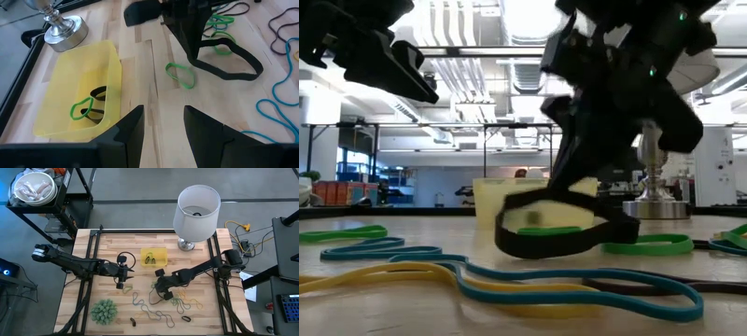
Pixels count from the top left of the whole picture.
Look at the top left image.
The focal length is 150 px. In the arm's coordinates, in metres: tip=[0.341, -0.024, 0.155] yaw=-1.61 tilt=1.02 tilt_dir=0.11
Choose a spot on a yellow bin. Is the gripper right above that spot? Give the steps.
Yellow bin: at (80, 107)
Going straight down, the gripper lands at: (181, 157)
Gap right in the picture ≈ -0.198 m
Gap up in the picture ≈ 0.105 m
Picture right, in the arm's axes = (cos(yaw), sin(yaw)) = (cos(-1.61), sin(-1.61)) = (-0.039, -0.999)
Picture up, in the arm's axes = (-sin(yaw), cos(yaw)) = (0.999, -0.039)
Move = gap right × picture right + gap up × picture up = -0.198 × (-0.039, -0.999) + 0.105 × (0.999, -0.039) = (0.113, 0.194) m
New position = tip + move = (0.341, -0.024) + (0.113, 0.194) = (0.454, 0.170) m
Distance to move = √(0.113² + 0.194²) = 0.225 m
Lined up (within 0.02 m)? 0.225 ≥ 0.02, so no
